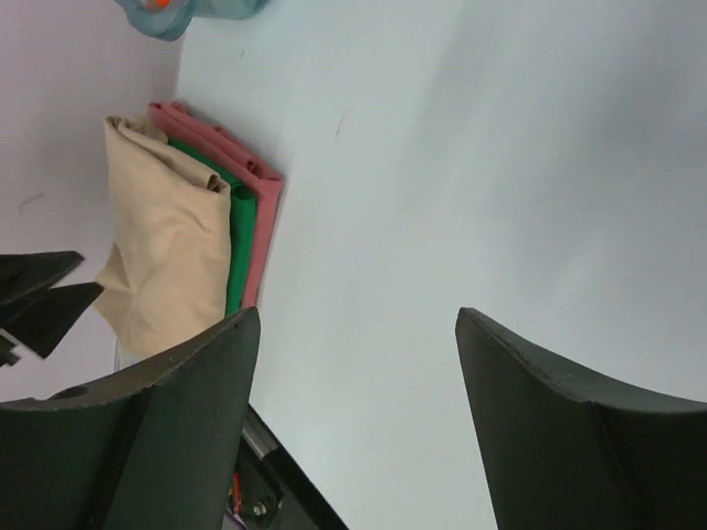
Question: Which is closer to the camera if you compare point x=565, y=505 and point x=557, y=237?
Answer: point x=565, y=505

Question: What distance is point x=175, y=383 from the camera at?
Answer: 8.2 cm

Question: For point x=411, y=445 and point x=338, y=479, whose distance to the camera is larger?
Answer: point x=338, y=479

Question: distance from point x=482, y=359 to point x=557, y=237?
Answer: 15.1 cm

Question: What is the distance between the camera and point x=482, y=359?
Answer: 11.6 cm

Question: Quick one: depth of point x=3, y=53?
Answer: 39.9 cm

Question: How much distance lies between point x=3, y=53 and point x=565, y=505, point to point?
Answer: 54.9 cm

